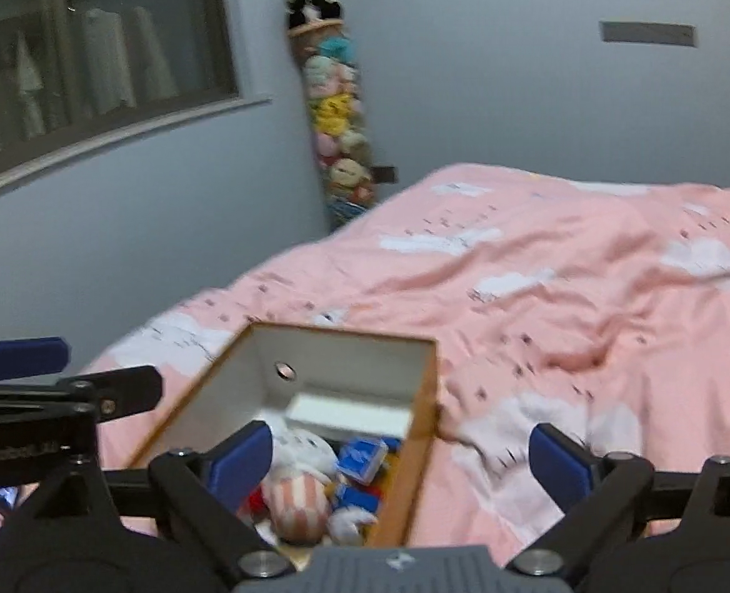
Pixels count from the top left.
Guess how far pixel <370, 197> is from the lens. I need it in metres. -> 2.28 m
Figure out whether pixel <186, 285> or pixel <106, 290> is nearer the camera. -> pixel <106, 290>
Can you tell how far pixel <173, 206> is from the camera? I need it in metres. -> 1.61 m
